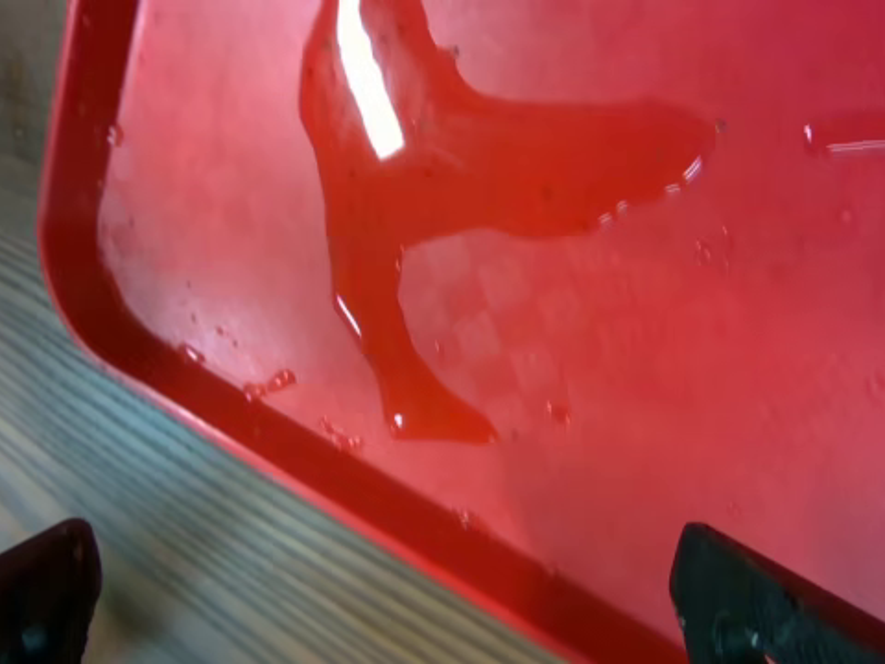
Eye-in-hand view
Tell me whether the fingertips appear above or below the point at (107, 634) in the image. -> above
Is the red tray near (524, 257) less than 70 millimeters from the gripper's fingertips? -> no
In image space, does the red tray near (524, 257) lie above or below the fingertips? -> above
